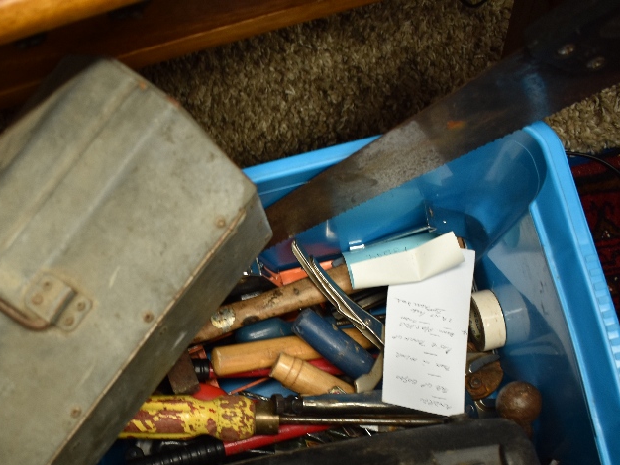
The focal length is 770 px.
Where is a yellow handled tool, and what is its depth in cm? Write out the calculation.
Location: (201, 418)
Opposite edges: (128, 422), (276, 417)
Size in pixels = sqrt((276 - 128)^2 + (422 - 417)^2) = 148 px
Real size ≈ 10.8 cm
Depth = focal length * real size / size in pixels = 770 * 10.8 / 148 = 56.2 cm
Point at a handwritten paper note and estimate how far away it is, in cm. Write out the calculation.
Location: (429, 339)
Opposite edges: (417, 409), (463, 250)
Size in pixels = sqrt((463 - 417)^2 + (409 - 250)^2) = 166 px
Real size ≈ 12.6 cm
Depth = focal length * real size / size in pixels = 770 * 12.6 / 166 = 58.4 cm
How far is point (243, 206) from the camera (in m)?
0.437
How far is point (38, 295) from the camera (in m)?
0.437
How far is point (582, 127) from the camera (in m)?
0.695
